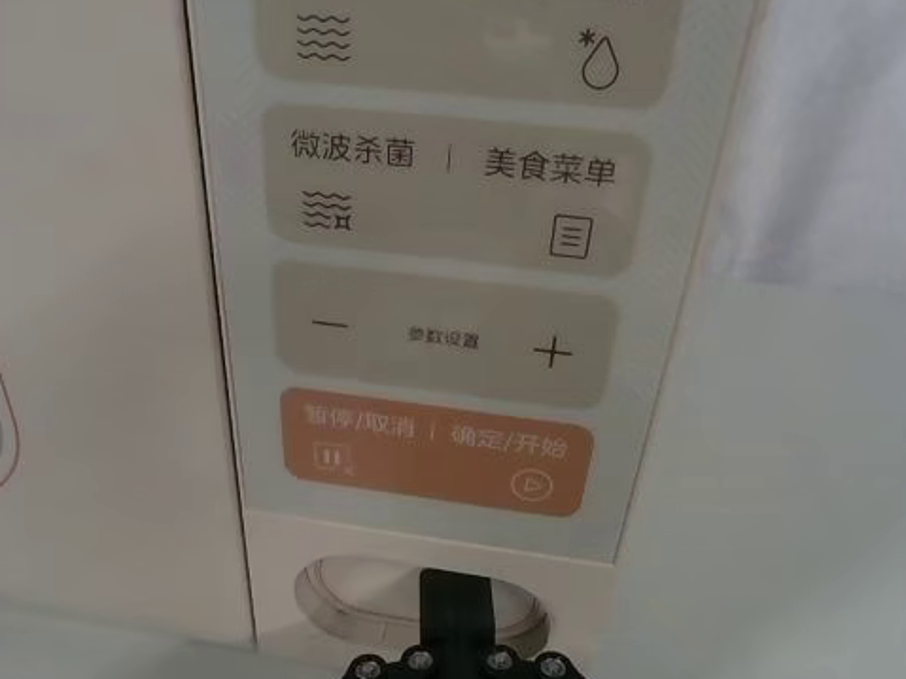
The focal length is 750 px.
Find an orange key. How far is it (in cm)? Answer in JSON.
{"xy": [435, 454], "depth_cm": 14.2}
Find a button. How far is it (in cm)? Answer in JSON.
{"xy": [350, 591], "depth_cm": 16.8}
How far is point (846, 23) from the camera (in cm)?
41.2
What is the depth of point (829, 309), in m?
0.381
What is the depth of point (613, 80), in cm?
10.2
